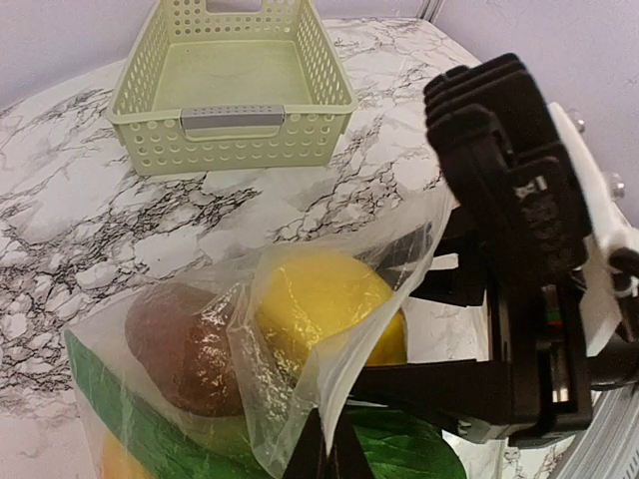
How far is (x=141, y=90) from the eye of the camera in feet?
0.943

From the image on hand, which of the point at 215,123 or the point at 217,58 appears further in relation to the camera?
the point at 217,58

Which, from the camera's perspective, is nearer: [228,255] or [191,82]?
[228,255]

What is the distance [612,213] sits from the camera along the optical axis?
0.050m

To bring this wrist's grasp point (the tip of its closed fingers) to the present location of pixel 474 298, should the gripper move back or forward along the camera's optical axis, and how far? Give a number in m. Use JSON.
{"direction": "forward", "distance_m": 0.074}

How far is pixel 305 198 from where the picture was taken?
311mm

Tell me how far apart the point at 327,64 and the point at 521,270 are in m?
0.319

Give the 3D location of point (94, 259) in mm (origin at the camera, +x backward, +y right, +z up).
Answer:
(-240, -197, -12)

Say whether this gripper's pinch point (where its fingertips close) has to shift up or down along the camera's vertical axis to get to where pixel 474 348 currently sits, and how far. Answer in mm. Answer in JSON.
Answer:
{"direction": "down", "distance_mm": 38}

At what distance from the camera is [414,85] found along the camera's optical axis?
45.4 cm

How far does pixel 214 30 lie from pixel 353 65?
0.214 metres

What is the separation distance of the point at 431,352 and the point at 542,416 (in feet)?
0.599

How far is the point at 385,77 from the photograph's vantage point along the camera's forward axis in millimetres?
448

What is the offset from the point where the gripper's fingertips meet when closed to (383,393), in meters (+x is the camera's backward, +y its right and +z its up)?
(-0.021, 0.020, 0.000)

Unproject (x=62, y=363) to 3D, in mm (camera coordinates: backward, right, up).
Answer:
(-195, -204, -91)

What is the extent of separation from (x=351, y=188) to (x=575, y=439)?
35.2cm

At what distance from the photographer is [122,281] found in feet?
0.781

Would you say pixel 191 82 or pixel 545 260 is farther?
pixel 191 82

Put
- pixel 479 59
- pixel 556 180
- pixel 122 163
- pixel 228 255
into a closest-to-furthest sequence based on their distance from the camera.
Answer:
pixel 556 180 < pixel 228 255 < pixel 122 163 < pixel 479 59

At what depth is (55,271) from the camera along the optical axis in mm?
226

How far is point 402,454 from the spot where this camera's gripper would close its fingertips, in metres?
0.085

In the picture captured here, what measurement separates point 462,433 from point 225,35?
527 mm

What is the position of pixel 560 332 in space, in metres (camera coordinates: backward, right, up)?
(-0.093, 0.079, -0.029)

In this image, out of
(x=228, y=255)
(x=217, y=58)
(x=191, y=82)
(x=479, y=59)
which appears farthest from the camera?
(x=479, y=59)

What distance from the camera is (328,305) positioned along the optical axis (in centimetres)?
13.6

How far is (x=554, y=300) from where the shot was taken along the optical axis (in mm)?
100

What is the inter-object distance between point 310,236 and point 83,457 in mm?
262
